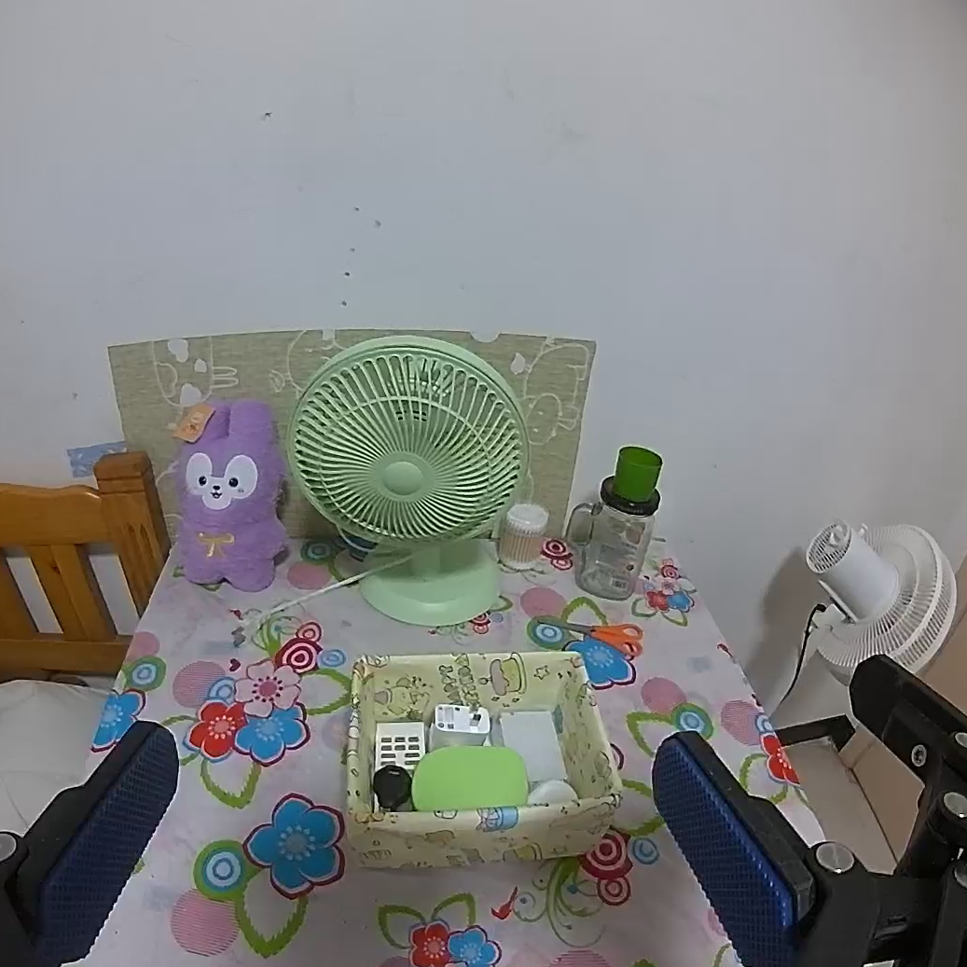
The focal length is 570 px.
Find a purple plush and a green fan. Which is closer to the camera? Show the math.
Purple plush: at (230, 472), depth ≈ 63.2 cm
Green fan: at (407, 434), depth ≈ 46.2 cm
Comparison: 46.2 < 63.2
Answer: green fan
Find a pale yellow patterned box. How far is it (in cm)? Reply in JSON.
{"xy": [392, 686], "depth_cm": 49.0}
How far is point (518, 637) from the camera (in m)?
0.636
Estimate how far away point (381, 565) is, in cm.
69.2
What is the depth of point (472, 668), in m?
0.483
